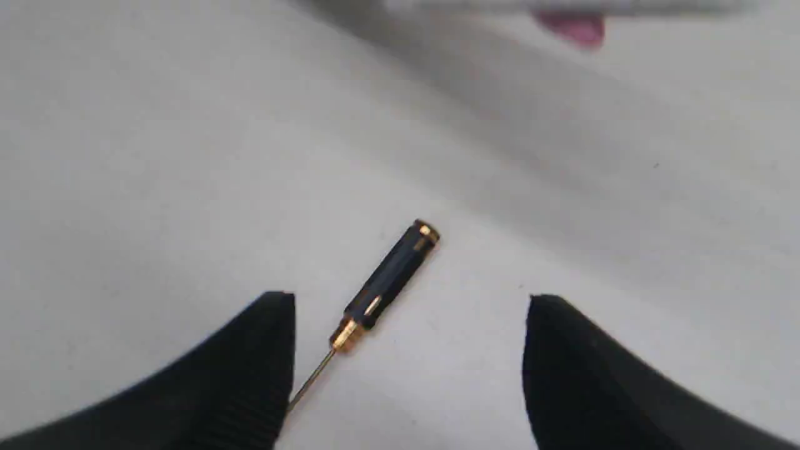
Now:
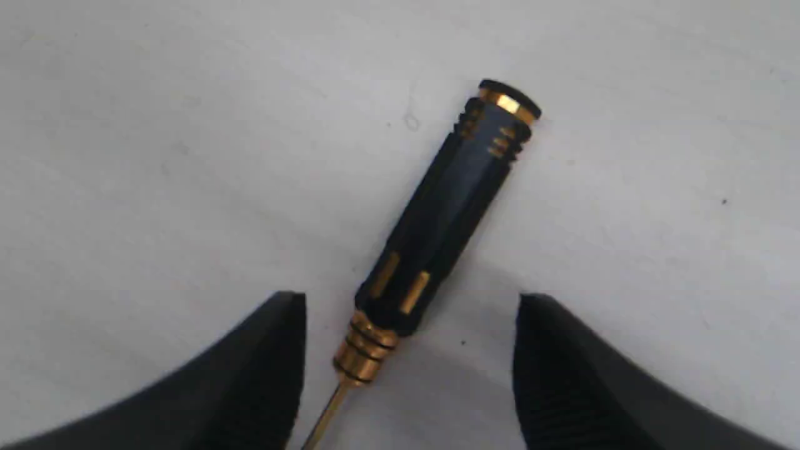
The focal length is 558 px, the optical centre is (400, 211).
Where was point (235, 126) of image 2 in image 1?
[301, 229]
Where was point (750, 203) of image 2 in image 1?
[528, 288]
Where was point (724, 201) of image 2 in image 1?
[518, 286]
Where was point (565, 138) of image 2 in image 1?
[451, 251]
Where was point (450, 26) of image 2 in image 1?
[406, 197]
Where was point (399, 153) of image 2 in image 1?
[375, 249]
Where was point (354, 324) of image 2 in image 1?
[342, 321]
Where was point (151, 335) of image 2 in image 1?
hidden
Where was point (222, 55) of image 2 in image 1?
[301, 197]
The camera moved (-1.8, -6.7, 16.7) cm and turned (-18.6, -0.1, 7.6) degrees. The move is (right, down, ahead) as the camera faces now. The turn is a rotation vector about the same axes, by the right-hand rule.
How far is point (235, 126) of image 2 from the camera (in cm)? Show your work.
In image 1: (301, 229)
Lens distortion: small
Without the rotation = (301, 229) rotated by (18.6, 0.1, -7.6) degrees = (289, 57)
Disparity in y = 57 - 126 = -69 px
Pixels from centre = 57 - 211 = -154 px
Depth = (focal length × move down - pixels from centre × move ahead) / disparity = (558 × (-6.7) - (-154) × 16.7) / (-69) = (-3738.6 - (-2571.8)) / (-69) = -1166.8 / (-69) = 16.9 cm
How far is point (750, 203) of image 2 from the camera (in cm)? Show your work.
In image 1: (528, 288)
Lens distortion: small
Without the rotation = (528, 288) rotated by (18.6, 0.1, -7.6) degrees = (528, 88)
Disparity in x = 528 - 750 = -222 px
Pixels from centre = 528 - 400 = 128 px
Depth = (focal length × move right - pixels from centre × move ahead) / disparity = (558 × (-1.8) - 128 × 16.7) / (-222) = (-1004.4 - 2137.6) / (-222) = -3142 / (-222) = 14.2 cm
